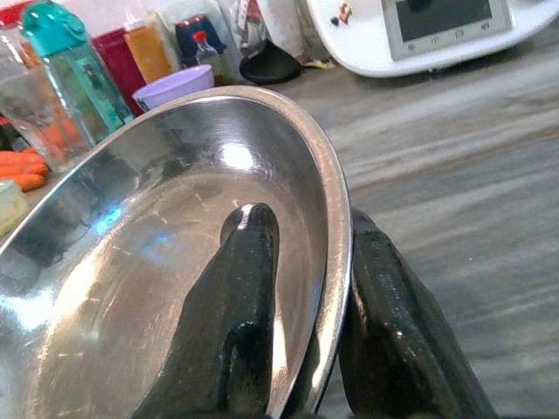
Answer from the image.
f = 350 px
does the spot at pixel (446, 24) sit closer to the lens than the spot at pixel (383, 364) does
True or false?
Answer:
false
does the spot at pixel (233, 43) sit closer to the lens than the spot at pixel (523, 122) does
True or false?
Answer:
false
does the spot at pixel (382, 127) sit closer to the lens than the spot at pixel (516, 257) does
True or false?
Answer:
false
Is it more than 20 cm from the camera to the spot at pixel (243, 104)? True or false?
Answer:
false
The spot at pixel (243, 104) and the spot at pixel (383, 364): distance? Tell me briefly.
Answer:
About 10.4 cm apart.
